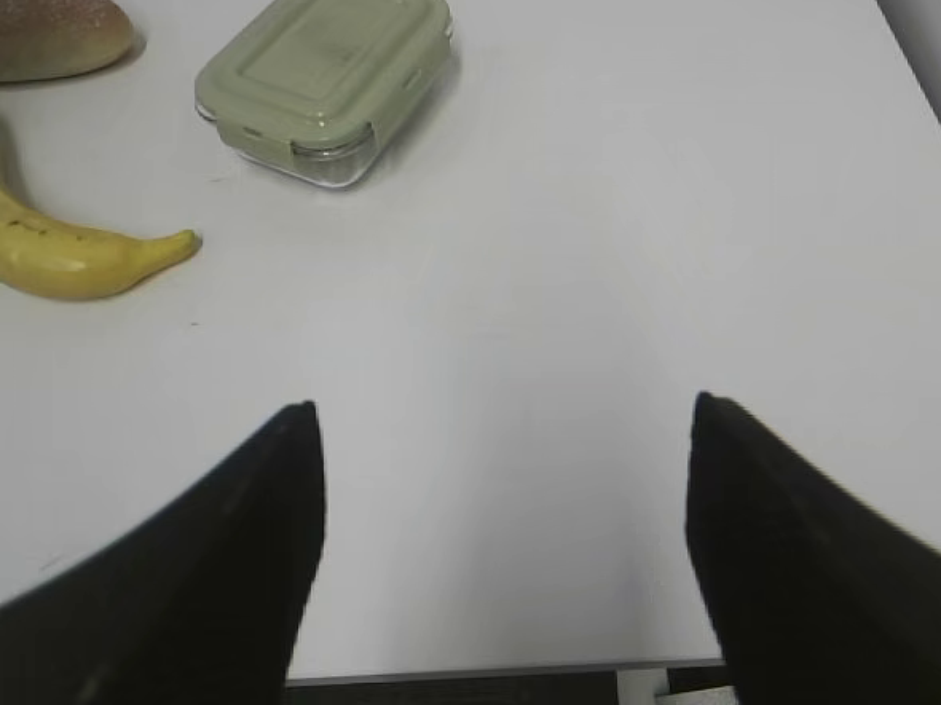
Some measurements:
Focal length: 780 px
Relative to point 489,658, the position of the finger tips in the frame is higher.
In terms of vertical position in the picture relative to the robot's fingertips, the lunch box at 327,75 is further up.
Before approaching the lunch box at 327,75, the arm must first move 9 centimetres to the left and 1 centimetre up.
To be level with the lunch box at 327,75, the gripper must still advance 33 centimetres.
